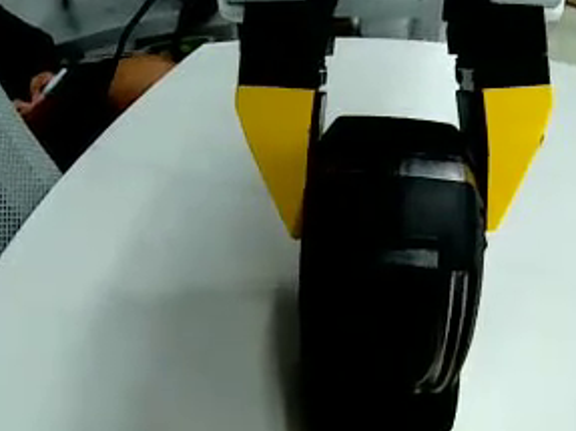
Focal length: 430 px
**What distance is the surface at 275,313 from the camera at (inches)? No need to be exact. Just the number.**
7

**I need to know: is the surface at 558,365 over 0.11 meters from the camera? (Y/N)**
Y

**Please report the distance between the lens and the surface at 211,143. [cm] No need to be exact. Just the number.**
29

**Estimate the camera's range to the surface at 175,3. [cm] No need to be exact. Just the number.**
106

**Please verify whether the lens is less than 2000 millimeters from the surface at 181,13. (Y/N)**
Y

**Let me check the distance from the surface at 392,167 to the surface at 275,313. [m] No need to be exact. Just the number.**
0.10

